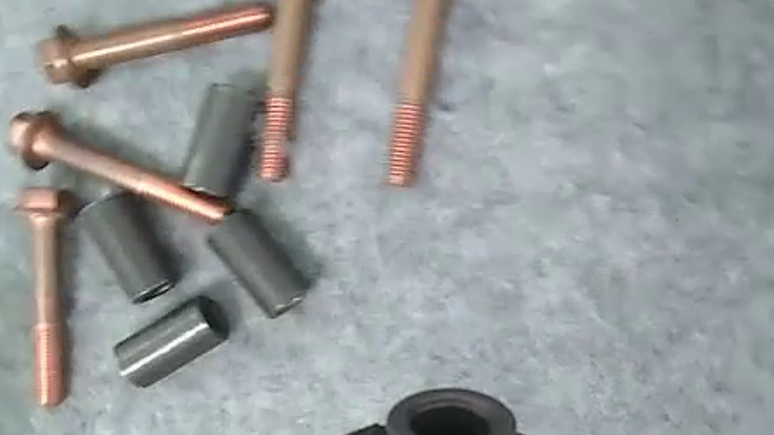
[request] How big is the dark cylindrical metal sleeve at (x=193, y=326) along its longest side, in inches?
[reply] Roughly 1.5 inches.
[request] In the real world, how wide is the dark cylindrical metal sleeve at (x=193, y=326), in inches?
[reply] Something like 0.7 inches.
